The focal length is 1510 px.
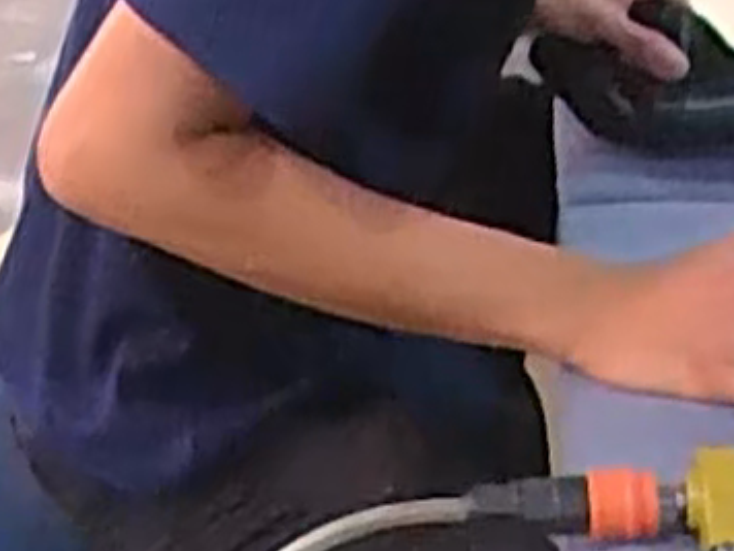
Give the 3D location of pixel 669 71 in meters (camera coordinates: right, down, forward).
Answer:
(0.196, -0.133, 0.978)

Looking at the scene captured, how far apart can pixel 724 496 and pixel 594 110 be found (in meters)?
0.486

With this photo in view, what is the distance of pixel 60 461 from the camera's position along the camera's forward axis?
929 millimetres

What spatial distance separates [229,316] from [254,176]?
0.204 metres

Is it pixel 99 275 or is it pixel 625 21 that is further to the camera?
pixel 625 21

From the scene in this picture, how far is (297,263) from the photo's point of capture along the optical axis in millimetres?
719

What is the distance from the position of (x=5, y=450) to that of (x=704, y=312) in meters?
0.480

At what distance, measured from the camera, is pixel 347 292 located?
728 millimetres

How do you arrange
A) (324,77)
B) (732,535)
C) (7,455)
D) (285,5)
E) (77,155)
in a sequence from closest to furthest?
(732,535)
(77,155)
(285,5)
(324,77)
(7,455)

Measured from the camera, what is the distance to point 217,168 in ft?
2.252

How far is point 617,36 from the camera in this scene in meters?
0.982

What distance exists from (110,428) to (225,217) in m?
0.242

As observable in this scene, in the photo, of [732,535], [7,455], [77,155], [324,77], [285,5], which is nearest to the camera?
[732,535]

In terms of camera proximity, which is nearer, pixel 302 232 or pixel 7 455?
pixel 302 232

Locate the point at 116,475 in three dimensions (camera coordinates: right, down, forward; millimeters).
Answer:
(-150, 120, 905)

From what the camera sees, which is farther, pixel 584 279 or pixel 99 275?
pixel 99 275

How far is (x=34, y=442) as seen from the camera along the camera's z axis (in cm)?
94.4

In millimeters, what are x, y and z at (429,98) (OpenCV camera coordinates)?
(38, -107, 908)

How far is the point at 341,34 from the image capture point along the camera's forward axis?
0.821m

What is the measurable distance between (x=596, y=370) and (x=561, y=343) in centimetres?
2.3

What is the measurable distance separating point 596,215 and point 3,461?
412 mm

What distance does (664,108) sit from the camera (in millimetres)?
971

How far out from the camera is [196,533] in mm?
883
